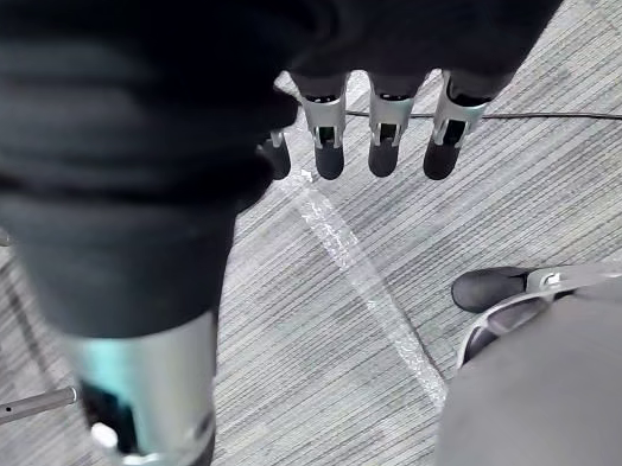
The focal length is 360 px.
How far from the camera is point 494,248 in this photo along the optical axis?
53.7 centimetres

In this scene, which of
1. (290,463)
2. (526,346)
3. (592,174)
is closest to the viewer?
(526,346)

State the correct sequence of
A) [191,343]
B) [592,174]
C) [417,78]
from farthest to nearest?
[592,174] → [417,78] → [191,343]

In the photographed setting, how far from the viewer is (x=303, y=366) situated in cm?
62.5

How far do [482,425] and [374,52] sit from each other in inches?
6.33

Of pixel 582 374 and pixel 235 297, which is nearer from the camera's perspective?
pixel 582 374

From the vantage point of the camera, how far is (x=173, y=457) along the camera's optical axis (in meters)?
0.064

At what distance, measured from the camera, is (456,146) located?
0.515 ft

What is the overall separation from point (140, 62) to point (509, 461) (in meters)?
0.164

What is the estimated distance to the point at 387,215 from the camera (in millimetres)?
600

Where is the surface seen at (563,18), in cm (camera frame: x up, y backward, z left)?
(32.4, -54.4, -38.1)

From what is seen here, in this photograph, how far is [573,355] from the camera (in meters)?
0.152

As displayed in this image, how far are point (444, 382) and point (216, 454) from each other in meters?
0.452

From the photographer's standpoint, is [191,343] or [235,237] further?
[235,237]

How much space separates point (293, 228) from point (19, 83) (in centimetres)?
61.9

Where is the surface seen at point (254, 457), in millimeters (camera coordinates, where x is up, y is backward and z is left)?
(-413, -642, 104)

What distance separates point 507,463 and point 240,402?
0.620 m

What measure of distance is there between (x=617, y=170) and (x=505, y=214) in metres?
0.155

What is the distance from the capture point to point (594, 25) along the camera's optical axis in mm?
527

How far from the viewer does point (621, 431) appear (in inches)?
4.14

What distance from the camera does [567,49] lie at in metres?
0.536

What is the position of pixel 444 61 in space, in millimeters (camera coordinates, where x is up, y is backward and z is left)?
(41, -87, -32)
